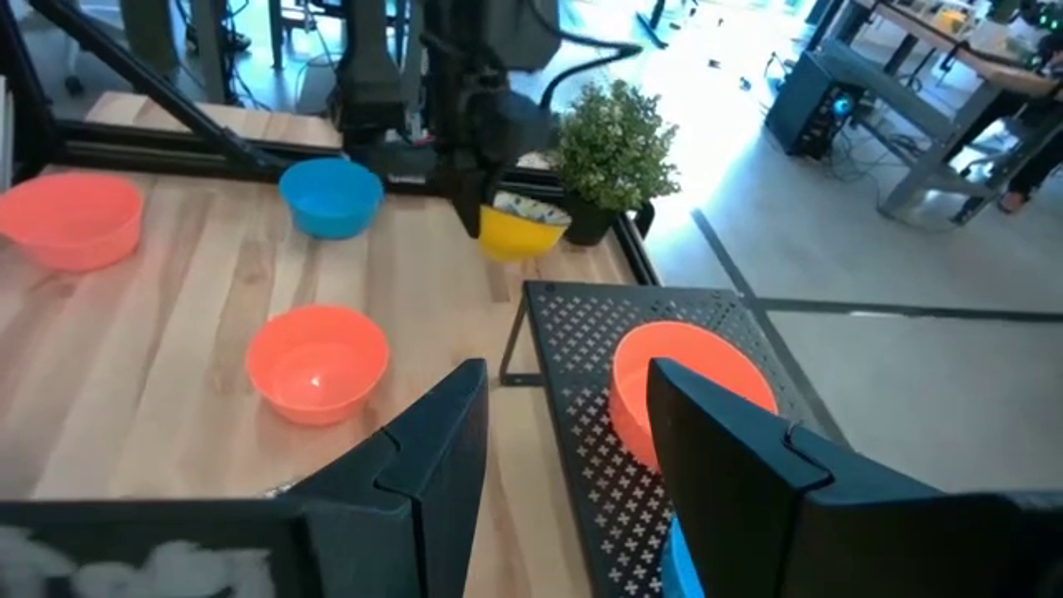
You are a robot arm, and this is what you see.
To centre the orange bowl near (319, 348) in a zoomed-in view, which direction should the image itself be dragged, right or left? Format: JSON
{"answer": "right"}
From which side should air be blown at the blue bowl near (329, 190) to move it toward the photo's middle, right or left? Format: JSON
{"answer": "left"}
